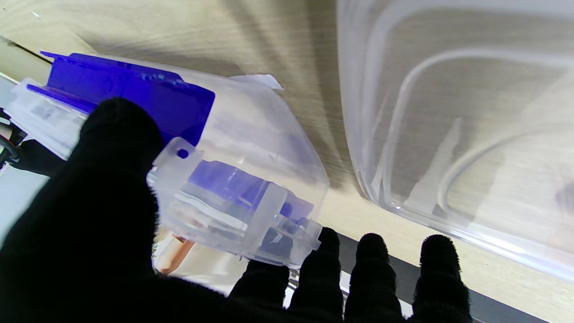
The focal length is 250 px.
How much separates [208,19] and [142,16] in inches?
1.70

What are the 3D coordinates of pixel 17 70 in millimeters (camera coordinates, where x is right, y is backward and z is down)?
(-335, -290, -111)

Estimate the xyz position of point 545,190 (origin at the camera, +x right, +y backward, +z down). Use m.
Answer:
(0.089, -0.085, 0.010)

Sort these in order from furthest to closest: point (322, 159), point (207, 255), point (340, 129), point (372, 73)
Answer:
point (207, 255) > point (322, 159) > point (340, 129) > point (372, 73)

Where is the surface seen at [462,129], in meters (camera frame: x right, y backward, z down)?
(0.054, -0.078, -0.010)

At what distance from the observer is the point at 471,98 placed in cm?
6.6

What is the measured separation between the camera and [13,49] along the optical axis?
0.291 m

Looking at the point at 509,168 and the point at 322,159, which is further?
the point at 322,159

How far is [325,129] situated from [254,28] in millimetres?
58

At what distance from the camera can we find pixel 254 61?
101 millimetres

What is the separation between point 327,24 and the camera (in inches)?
2.68

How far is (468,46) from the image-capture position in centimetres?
5.5

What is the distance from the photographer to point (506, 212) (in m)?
0.110

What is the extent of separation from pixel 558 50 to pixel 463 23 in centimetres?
1.9

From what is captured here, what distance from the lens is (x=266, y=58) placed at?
0.094m

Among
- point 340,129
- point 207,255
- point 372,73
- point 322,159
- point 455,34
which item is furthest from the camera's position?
point 207,255

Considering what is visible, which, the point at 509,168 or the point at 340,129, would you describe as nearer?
the point at 509,168

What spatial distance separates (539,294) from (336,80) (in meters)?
0.272

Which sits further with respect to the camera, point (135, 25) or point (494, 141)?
point (135, 25)

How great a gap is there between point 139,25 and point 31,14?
14.2cm

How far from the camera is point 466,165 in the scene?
94mm

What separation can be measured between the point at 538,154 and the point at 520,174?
1.4cm

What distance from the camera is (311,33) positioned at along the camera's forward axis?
7.4cm
